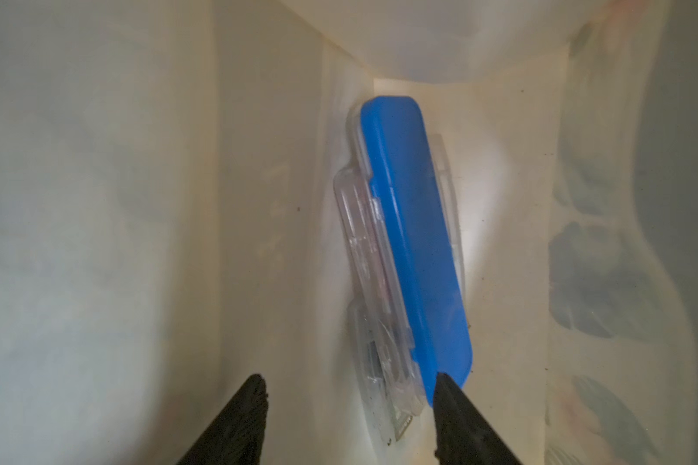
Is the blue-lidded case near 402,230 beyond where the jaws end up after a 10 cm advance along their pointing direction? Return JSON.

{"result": false}

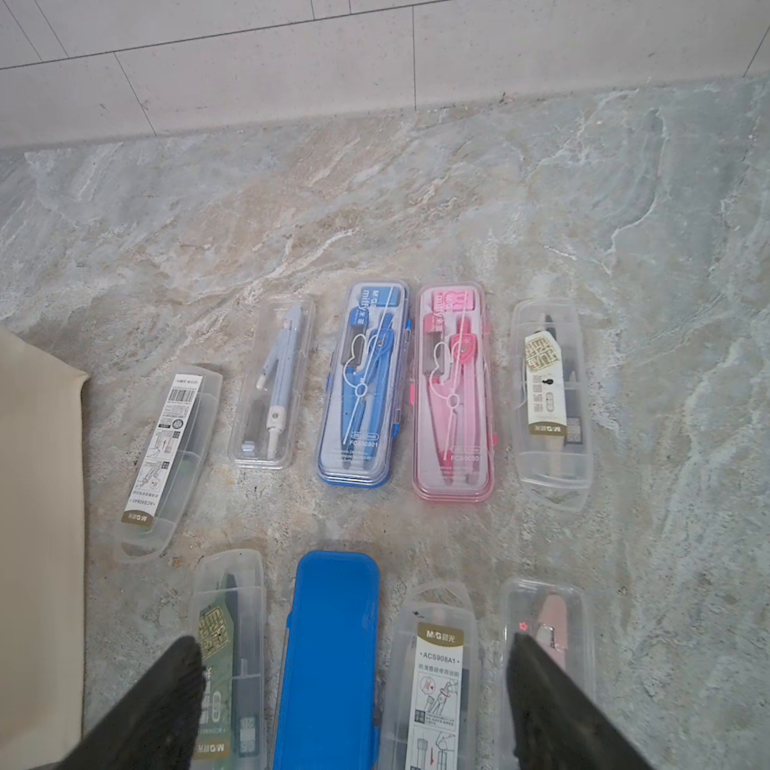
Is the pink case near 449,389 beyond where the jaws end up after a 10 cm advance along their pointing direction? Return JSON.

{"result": true}

